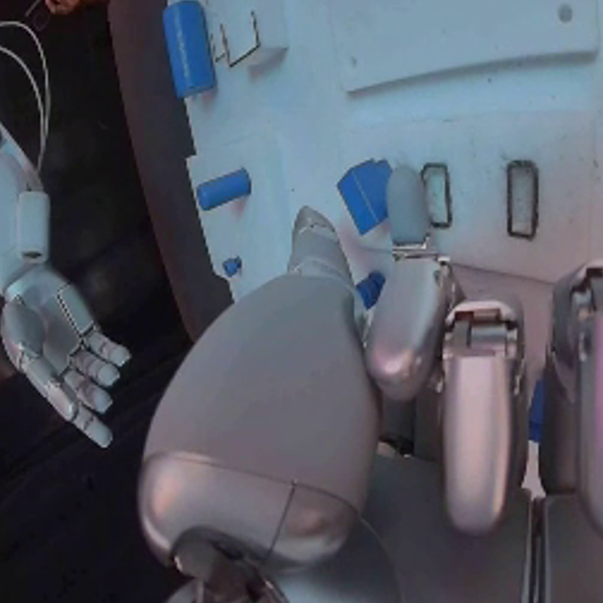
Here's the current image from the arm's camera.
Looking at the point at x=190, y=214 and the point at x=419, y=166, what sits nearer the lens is the point at x=419, y=166.
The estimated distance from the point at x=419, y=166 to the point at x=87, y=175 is 43 inches.
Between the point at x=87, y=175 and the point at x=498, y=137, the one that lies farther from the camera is the point at x=87, y=175.
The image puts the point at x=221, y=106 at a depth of 10 inches.
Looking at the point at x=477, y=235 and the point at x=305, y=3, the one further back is the point at x=305, y=3.
